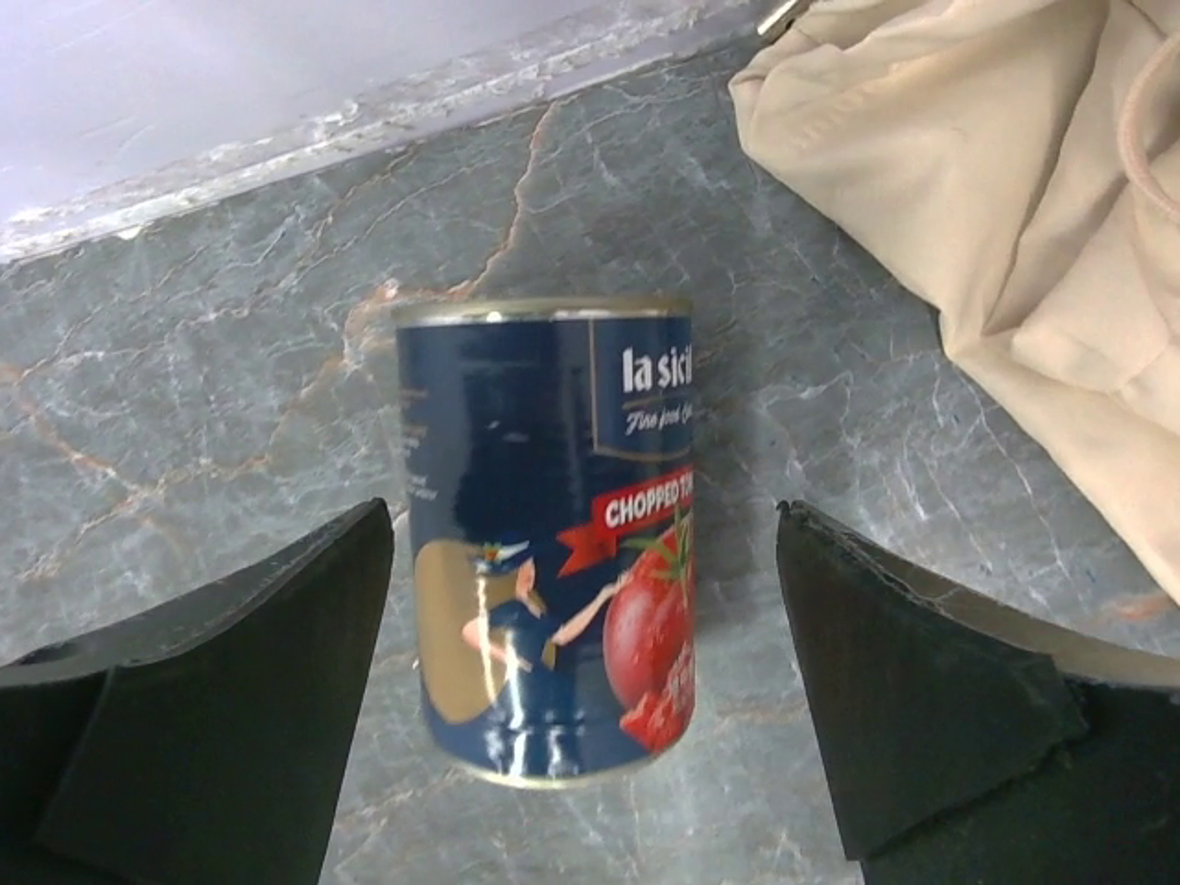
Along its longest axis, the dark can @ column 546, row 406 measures 4.2 in.
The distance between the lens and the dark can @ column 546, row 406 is 5.9 in.
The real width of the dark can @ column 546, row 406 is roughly 2.6 in.
